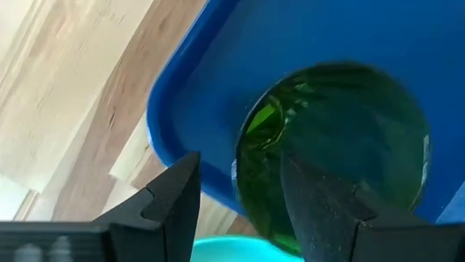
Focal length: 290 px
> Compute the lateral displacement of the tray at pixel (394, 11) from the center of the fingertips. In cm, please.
16.6 centimetres right.
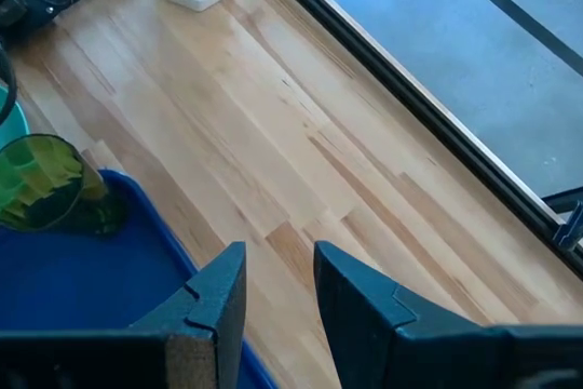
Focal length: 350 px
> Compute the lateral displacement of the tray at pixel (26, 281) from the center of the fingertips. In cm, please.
29.2 centimetres left.
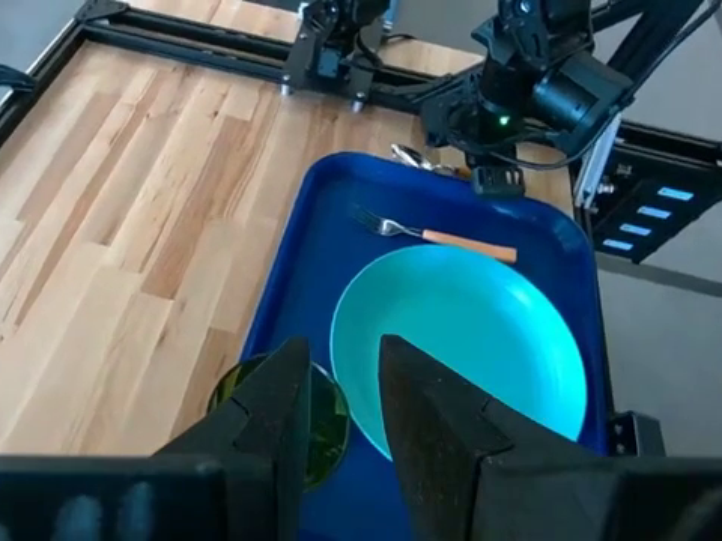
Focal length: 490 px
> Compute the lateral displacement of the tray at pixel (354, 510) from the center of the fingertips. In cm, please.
3.2 centimetres right.
